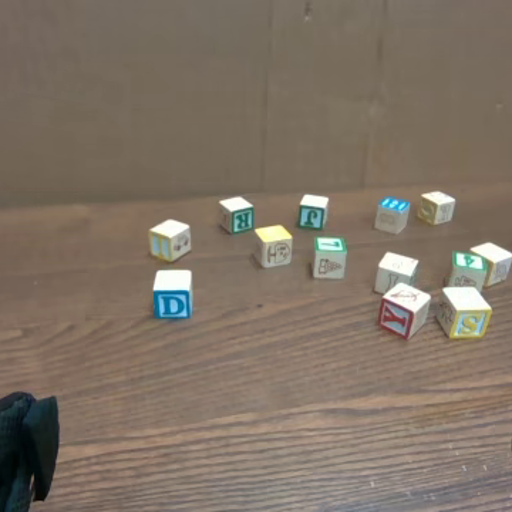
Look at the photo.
would the pale block at <404, 300> be more than 2 cm across
(yes/no) -> yes
